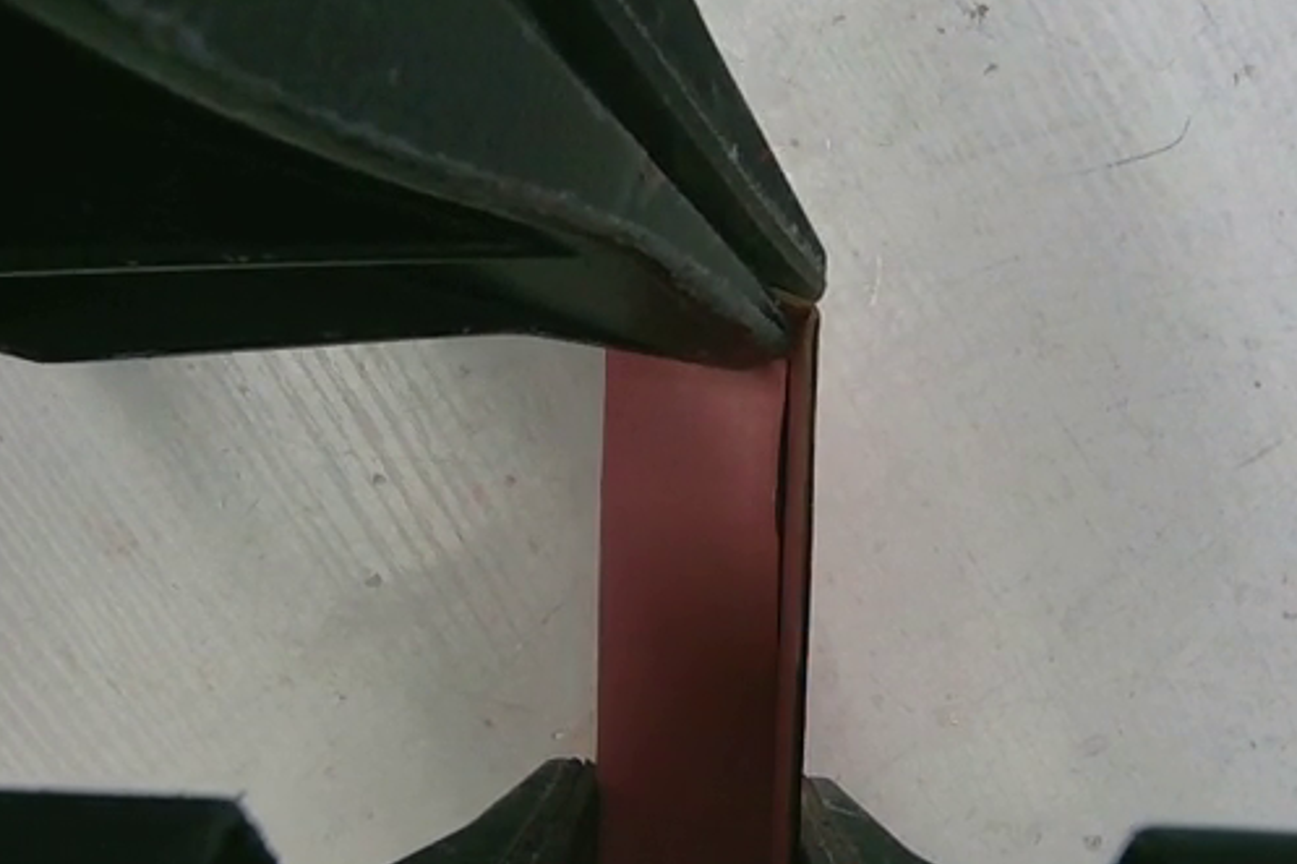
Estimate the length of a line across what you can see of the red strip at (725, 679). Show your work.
Real span ≈ 2.6 cm
Endpoints: (598, 676), (799, 682)
Span in the image = √((799 - 598)² + (682 - 676)²) = 201 px
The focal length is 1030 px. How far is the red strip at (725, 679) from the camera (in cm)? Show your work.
Distance from the camera = focal length · real span / span in the image = 1030 · 2.6 / 201 = 13.3 cm
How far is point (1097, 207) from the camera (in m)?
0.208
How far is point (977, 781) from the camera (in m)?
0.214
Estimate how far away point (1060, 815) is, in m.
0.216
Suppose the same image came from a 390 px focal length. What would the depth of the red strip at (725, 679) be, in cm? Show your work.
Distance from the camera = focal length · real span / span in the image = 390 · 2.6 / 201 = 5.0 cm
